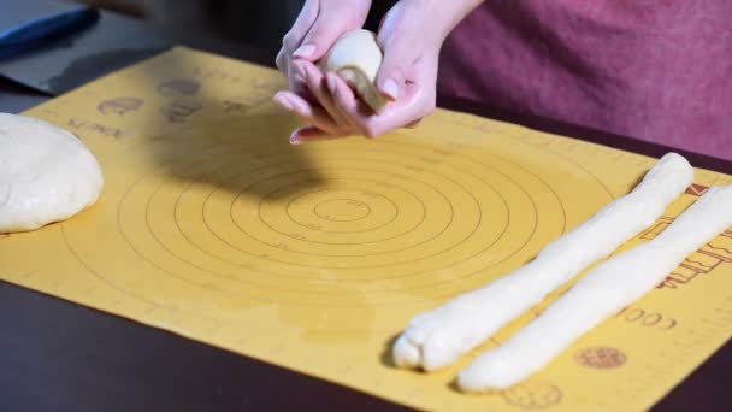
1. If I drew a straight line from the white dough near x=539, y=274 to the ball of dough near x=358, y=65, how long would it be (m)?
0.24
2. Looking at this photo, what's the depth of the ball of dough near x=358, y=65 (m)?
1.27
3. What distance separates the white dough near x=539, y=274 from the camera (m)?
1.20
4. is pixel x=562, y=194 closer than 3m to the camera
Yes
